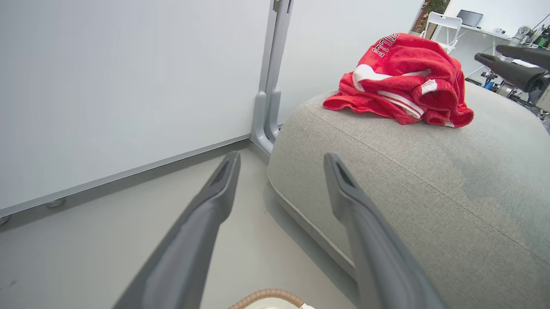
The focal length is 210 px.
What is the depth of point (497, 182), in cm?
29.2
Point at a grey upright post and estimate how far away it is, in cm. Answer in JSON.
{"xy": [270, 86], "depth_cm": 70.2}
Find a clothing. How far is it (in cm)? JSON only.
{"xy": [399, 81], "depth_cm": 35.7}
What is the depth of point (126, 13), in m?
0.361
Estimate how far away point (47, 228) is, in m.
0.443
